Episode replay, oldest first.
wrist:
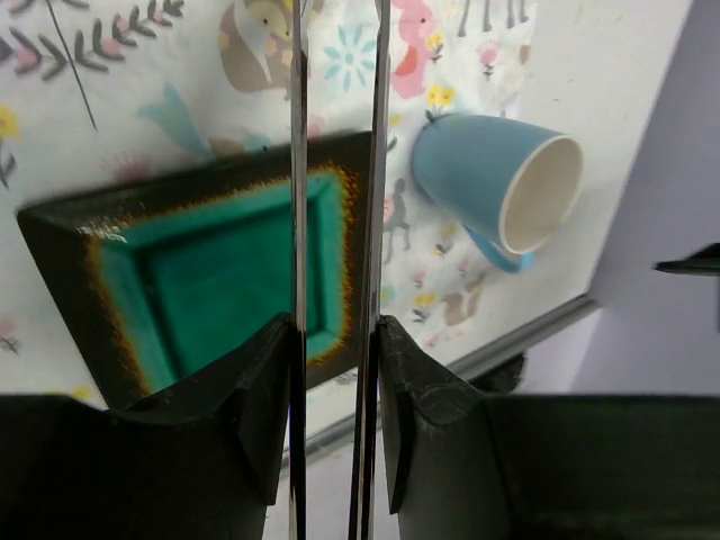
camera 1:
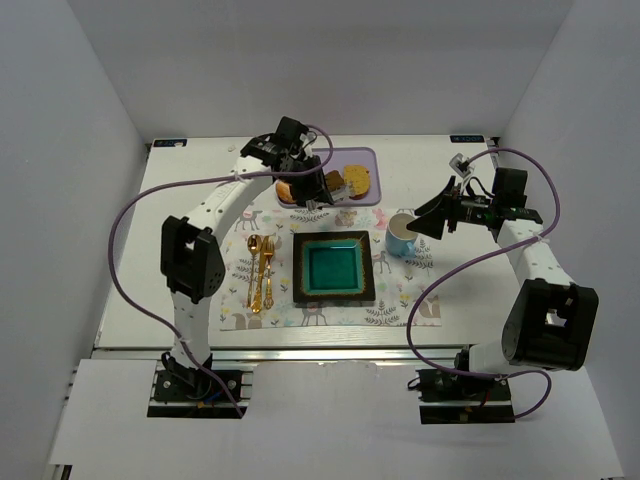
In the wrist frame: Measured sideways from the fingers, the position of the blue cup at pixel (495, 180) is 94mm to the right.
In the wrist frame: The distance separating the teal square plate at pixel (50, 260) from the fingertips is 165mm.
